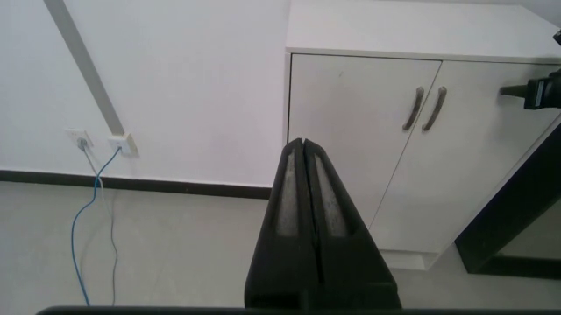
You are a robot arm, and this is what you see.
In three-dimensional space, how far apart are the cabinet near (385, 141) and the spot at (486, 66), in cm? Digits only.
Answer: 22.7
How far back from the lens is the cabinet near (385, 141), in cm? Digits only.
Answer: 64.5
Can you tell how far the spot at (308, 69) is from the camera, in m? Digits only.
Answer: 0.522
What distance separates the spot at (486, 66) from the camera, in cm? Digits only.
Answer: 50.5
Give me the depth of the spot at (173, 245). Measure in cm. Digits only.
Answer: 115.5
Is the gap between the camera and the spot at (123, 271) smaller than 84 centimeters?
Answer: no
